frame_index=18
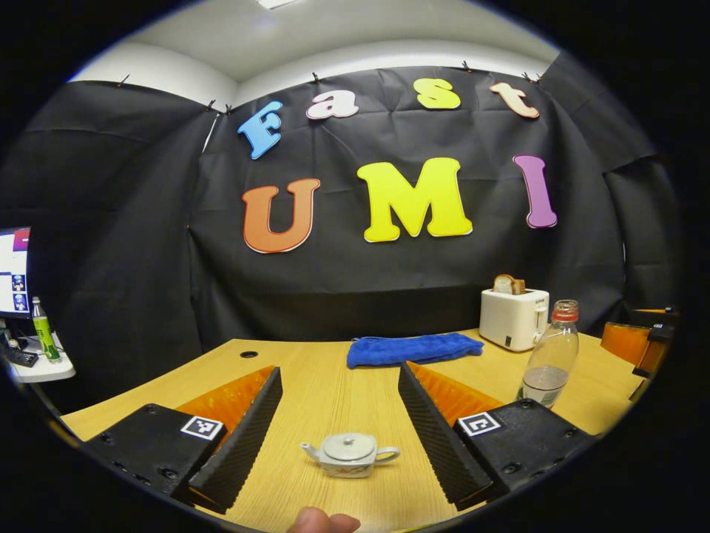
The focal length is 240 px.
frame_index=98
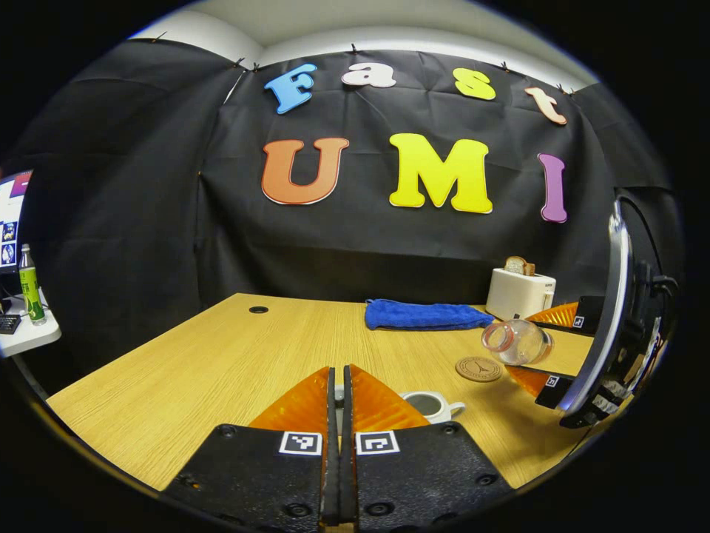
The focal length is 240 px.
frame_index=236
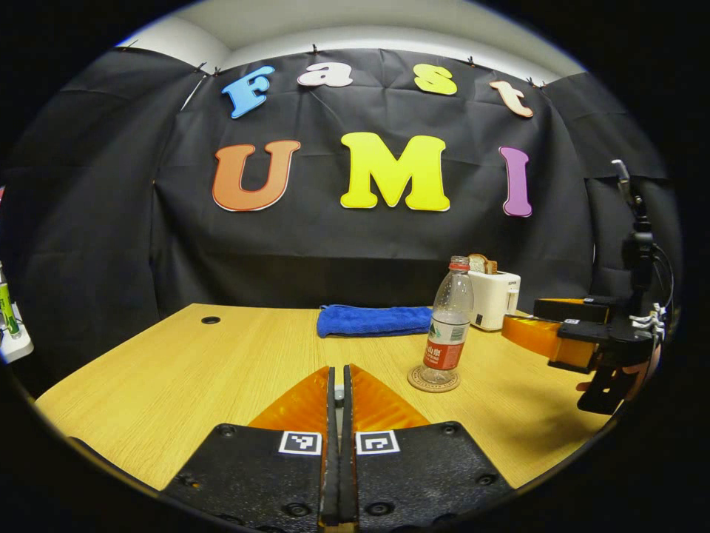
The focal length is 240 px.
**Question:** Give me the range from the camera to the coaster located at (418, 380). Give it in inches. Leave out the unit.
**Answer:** 12.4

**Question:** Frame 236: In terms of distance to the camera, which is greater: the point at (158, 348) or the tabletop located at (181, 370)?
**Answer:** point at (158, 348)

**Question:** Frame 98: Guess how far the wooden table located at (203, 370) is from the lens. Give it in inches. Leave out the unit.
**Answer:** 10.5

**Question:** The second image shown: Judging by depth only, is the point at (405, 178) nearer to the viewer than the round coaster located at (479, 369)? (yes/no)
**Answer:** no

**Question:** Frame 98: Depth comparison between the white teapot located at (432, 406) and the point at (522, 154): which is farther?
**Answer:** point at (522, 154)

